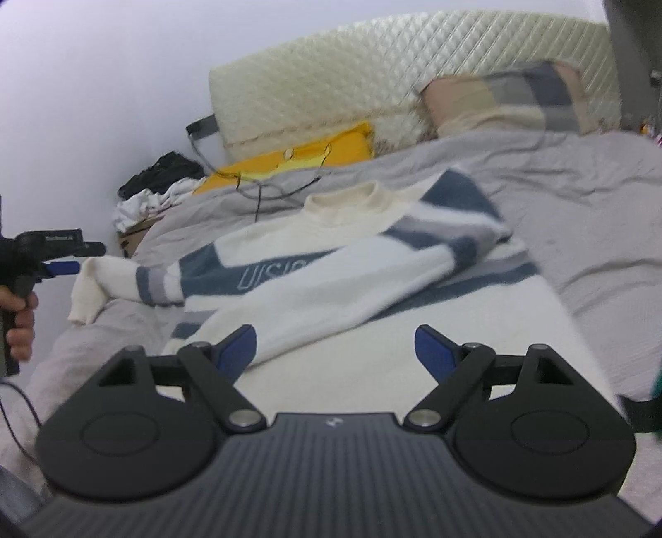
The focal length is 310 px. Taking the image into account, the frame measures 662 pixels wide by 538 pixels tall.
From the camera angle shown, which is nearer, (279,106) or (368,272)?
(368,272)

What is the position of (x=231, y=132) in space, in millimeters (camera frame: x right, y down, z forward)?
(-436, -509, 1130)

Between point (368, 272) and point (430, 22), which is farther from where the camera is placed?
point (430, 22)

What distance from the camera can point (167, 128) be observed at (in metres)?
1.22

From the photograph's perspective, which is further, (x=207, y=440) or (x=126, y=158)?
(x=126, y=158)

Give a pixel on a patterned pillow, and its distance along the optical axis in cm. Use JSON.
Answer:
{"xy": [504, 99], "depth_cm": 80.2}

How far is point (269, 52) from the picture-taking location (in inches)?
38.18

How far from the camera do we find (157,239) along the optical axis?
0.74 metres

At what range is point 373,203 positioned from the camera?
0.57m

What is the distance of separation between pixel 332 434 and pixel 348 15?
128.5 cm

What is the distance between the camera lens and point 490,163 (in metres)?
0.62

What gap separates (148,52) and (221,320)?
4.775 ft

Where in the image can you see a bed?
[599,215]

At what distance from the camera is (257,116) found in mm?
1088

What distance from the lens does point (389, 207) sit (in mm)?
559

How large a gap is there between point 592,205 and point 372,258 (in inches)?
16.91

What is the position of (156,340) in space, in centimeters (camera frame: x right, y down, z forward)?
(-26.8, 12.4, 38.4)

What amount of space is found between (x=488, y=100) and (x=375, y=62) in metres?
0.43

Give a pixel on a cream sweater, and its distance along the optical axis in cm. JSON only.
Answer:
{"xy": [331, 289], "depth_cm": 35.0}

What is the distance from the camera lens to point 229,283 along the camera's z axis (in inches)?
17.70

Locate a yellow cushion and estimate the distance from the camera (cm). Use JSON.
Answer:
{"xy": [298, 157], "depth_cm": 96.7}
